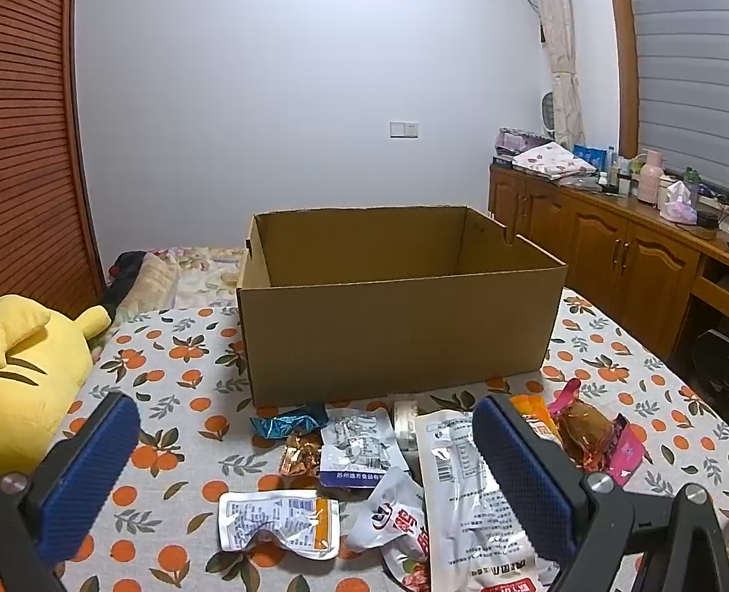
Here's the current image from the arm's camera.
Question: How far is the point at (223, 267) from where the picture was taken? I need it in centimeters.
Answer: Roughly 134.9 cm from the viewpoint.

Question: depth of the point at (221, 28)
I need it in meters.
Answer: I'd estimate 1.678 m.

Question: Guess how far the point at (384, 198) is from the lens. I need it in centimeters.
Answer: 231.8 cm, roughly.

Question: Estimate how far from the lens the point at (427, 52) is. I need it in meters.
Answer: The camera is 1.991 m from the point at (427, 52).

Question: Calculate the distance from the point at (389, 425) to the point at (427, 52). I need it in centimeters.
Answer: That's roughly 227.6 cm.

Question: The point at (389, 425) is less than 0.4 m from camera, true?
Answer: yes

